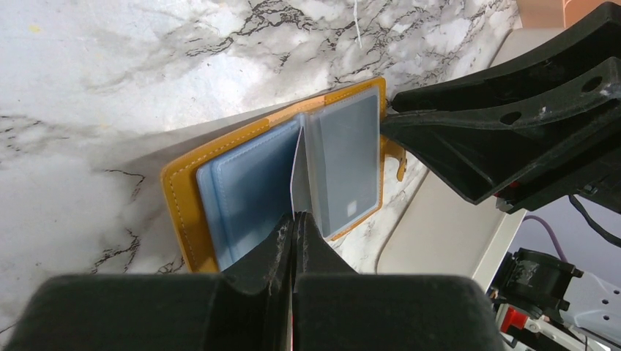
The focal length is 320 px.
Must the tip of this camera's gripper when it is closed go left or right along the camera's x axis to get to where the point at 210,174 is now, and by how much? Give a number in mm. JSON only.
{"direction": "left", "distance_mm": 34}

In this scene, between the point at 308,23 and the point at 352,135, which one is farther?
the point at 352,135

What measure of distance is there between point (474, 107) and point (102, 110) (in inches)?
7.80

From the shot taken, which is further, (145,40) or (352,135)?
(352,135)

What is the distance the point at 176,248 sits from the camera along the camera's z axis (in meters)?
0.145

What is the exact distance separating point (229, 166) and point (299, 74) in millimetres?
63

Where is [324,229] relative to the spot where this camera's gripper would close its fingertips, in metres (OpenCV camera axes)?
(0.014, 0.013, 0.054)

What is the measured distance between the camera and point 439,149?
200mm

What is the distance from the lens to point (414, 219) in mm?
297

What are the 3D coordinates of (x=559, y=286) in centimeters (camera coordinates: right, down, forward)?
(32.8, 14.3, 41.8)

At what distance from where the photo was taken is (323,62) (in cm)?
17.1

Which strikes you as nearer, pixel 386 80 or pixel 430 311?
pixel 430 311

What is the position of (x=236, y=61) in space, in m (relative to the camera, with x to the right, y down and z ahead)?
(-0.033, -0.050, 0.136)

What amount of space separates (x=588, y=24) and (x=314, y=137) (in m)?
0.146

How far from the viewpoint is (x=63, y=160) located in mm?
104

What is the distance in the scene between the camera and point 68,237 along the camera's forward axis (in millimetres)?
112

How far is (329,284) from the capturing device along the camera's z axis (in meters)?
0.033

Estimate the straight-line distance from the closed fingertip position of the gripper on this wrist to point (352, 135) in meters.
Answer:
0.070

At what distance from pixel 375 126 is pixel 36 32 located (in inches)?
6.59

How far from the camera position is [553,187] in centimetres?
16.6

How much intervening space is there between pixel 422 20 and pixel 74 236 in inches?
9.45

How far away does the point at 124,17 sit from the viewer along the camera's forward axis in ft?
0.338

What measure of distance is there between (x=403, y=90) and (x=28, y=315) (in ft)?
0.792

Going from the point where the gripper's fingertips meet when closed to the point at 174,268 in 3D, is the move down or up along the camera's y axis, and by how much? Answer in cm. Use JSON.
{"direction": "down", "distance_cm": 2.2}

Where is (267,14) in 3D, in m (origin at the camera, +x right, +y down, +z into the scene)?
(-0.020, -0.073, 0.139)

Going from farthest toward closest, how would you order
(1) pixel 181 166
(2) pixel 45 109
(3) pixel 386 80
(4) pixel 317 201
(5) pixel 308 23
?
1. (3) pixel 386 80
2. (4) pixel 317 201
3. (5) pixel 308 23
4. (1) pixel 181 166
5. (2) pixel 45 109

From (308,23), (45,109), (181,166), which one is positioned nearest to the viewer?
(45,109)
